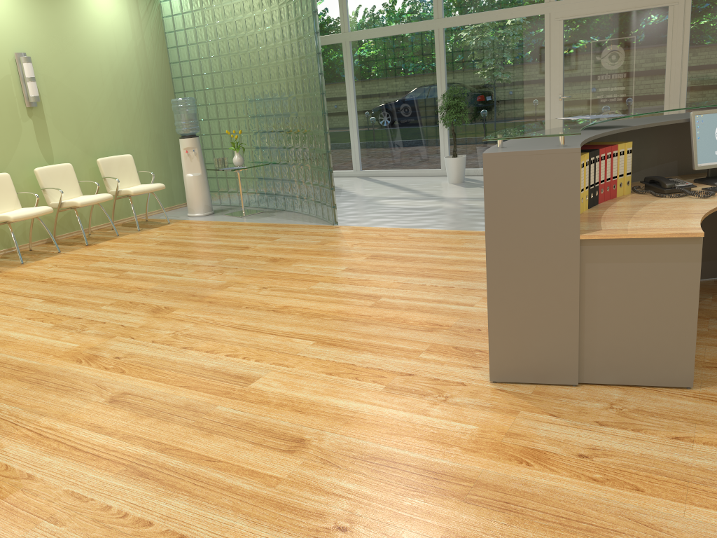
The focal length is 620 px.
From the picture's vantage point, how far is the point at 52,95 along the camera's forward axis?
7.24 meters

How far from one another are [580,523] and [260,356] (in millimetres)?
1985

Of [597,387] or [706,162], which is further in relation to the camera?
[706,162]

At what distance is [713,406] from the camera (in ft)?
8.42

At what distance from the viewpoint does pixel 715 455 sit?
88.4 inches

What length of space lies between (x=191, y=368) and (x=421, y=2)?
7709 mm

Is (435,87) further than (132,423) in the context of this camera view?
Yes

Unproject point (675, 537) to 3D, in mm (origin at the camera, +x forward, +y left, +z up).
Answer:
(1872, -955, -809)

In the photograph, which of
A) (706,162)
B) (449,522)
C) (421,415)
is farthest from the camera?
(706,162)

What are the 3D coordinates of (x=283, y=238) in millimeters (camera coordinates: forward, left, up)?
(6415, 770, 315)

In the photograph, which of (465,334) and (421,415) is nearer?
(421,415)

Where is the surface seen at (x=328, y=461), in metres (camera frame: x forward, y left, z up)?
(2.42, 0.12, -0.75)

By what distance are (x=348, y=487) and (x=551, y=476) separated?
73 centimetres

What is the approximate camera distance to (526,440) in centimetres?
244

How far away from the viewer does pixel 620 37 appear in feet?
26.7

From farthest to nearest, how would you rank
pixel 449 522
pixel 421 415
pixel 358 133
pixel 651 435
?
pixel 358 133 → pixel 421 415 → pixel 651 435 → pixel 449 522

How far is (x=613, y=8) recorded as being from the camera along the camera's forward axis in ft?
26.4

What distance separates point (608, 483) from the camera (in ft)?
7.05

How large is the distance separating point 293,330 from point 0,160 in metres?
4.84

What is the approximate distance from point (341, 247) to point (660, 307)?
11.5 feet

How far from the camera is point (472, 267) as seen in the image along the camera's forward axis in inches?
190

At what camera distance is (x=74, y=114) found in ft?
24.6

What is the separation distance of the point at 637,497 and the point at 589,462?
226 mm
